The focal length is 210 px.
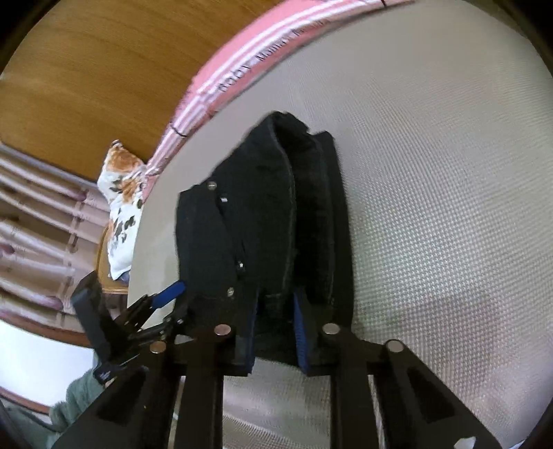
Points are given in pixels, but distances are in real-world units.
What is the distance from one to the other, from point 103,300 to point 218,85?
1.488ft

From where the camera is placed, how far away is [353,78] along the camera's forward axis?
0.650 ft

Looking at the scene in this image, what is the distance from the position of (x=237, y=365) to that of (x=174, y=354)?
0.082 ft

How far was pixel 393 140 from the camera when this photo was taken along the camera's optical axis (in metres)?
0.152

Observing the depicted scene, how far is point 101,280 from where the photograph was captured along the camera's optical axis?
81.6 cm

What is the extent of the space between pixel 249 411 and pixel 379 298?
0.174 m

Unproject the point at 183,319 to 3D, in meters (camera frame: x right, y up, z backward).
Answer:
(-0.101, -0.093, -0.207)

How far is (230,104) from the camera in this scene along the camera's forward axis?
0.414 m

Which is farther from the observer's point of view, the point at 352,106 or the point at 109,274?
the point at 109,274

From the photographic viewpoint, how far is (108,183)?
2.625ft

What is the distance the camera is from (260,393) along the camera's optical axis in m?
0.165

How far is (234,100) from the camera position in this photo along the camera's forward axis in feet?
1.335

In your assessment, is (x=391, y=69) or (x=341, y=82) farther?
(x=341, y=82)

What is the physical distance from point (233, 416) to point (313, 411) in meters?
0.114

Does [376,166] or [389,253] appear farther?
[376,166]

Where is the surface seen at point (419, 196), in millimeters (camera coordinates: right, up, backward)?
(105, 28, -128)

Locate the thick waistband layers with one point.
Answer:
(277, 225)

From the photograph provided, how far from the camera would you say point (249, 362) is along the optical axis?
0.216ft
